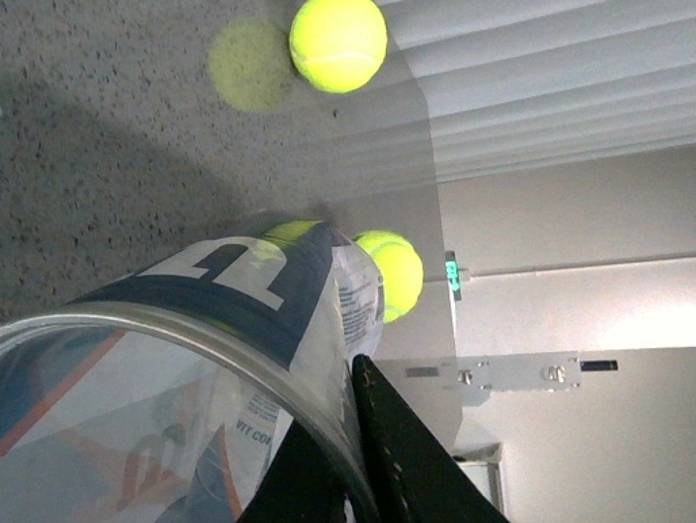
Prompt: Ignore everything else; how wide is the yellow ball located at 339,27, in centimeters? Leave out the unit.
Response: 6.4

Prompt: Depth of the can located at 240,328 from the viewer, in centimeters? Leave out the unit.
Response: 7.6

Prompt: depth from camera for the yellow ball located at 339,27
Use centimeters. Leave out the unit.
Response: 34.6

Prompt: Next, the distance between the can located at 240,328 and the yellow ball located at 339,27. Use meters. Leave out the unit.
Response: 0.317

